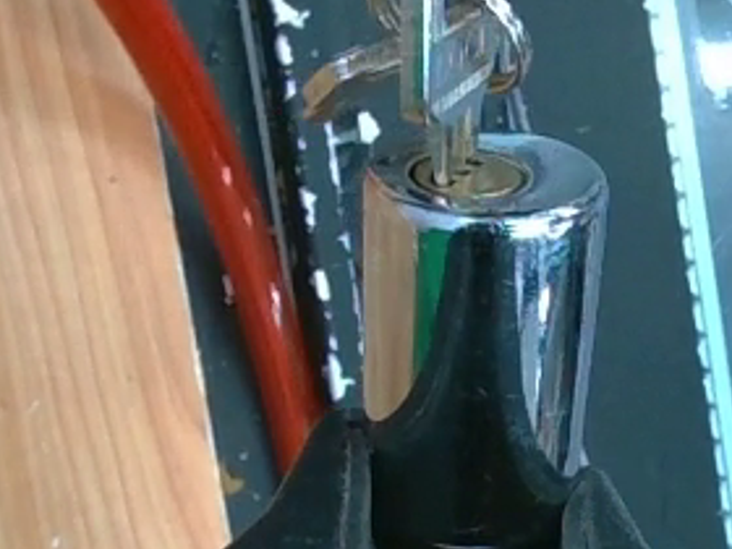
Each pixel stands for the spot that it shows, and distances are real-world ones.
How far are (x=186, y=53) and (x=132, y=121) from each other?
0.79 inches

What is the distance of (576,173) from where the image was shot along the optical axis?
110mm

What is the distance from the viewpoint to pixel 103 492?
0.836 ft

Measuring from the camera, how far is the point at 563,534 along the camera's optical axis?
0.11 meters

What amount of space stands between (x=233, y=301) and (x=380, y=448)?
158 mm

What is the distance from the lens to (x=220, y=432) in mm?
270

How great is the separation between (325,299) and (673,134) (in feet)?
0.40

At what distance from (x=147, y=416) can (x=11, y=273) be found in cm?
4.3

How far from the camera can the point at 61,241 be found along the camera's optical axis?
0.842ft

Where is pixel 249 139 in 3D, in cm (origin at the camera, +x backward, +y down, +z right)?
(-28.1, -3.2, -2.7)

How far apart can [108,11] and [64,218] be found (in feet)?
0.15

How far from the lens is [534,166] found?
0.364 feet

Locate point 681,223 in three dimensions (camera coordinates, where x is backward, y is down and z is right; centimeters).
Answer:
(-32.9, -1.5, 9.4)

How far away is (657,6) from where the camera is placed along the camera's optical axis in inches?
13.11

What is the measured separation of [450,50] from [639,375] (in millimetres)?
229

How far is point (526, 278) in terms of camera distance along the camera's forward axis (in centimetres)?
10.6

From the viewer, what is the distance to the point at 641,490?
314 mm

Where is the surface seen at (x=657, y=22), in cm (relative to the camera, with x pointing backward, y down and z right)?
(-33.3, -7.5, 8.7)
